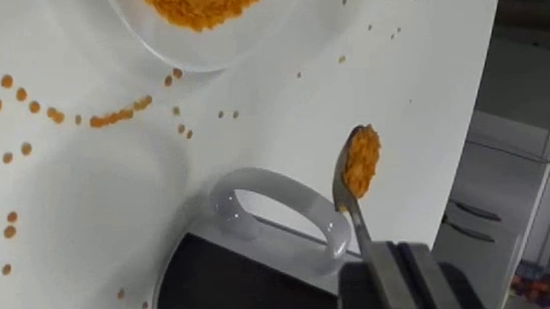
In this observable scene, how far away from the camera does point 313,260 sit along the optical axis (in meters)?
0.327

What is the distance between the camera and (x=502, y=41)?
264.8 cm

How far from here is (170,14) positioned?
275 mm

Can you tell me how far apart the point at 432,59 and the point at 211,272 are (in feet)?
1.364

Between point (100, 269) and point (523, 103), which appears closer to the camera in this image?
point (100, 269)

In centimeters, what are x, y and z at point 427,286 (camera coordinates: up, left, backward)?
(-2.7, -3.2, -14.1)

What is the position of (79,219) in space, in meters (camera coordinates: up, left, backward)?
(-0.027, 0.080, -0.278)

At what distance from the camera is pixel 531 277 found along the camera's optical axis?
274.5 centimetres

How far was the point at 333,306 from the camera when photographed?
31.0cm

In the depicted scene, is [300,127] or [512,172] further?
[512,172]

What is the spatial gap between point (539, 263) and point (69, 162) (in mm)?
2853

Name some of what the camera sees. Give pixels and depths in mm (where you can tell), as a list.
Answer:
- metal spoon [349,196]
- white plate [181,52]: 281 mm
- black-and-white mug [241,302]: 323 mm

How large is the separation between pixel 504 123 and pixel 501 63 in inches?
12.75

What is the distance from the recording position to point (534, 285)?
270.6 centimetres

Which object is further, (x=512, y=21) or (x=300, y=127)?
(x=512, y=21)

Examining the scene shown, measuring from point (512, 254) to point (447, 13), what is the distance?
204.9 cm

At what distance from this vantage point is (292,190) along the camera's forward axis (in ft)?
1.039

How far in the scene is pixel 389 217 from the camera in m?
0.719
